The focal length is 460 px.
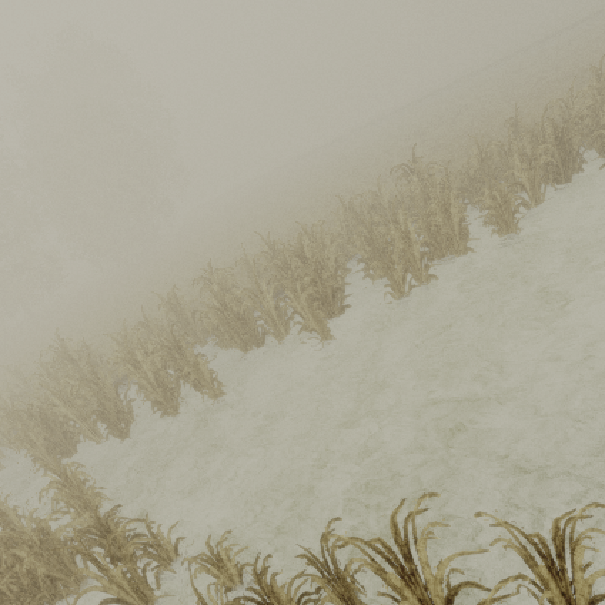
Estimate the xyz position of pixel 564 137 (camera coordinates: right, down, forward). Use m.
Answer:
(5.71, -3.52, 10.28)

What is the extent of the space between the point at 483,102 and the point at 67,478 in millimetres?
26236

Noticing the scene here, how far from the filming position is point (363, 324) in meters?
10.1

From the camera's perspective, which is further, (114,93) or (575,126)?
(114,93)

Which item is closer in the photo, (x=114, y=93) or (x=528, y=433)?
(x=528, y=433)

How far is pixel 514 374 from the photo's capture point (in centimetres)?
661

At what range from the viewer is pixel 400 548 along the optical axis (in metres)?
3.00

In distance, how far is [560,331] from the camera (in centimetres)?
702

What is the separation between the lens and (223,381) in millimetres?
10519

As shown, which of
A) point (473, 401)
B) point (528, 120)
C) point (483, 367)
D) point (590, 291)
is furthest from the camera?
point (528, 120)

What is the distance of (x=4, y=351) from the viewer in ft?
95.6

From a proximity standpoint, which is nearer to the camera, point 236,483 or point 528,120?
point 236,483

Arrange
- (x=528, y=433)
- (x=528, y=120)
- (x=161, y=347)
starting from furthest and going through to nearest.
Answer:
1. (x=528, y=120)
2. (x=161, y=347)
3. (x=528, y=433)

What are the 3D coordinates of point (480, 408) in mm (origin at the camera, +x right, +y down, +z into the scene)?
(2535, 1532, 6297)

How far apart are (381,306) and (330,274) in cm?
137

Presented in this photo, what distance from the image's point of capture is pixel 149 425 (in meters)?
10.2

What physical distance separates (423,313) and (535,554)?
5730 mm
